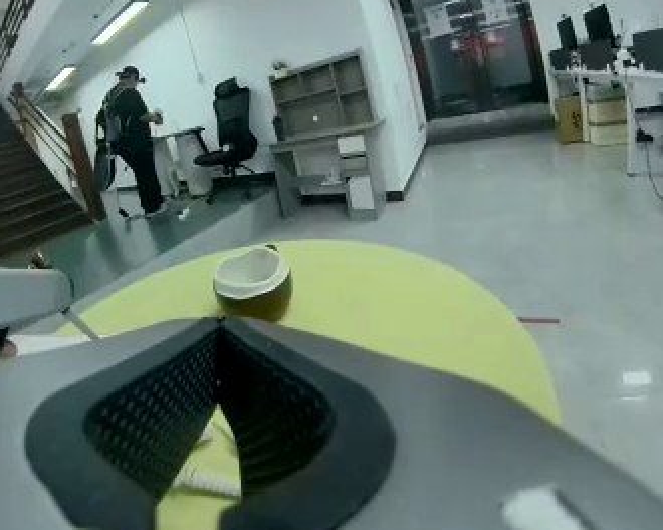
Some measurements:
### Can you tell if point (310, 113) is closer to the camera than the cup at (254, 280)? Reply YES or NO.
NO

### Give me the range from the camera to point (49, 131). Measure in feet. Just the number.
8.5

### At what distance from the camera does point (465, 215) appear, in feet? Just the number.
7.1

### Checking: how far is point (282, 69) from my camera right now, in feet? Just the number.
7.4

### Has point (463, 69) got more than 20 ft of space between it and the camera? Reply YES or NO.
NO

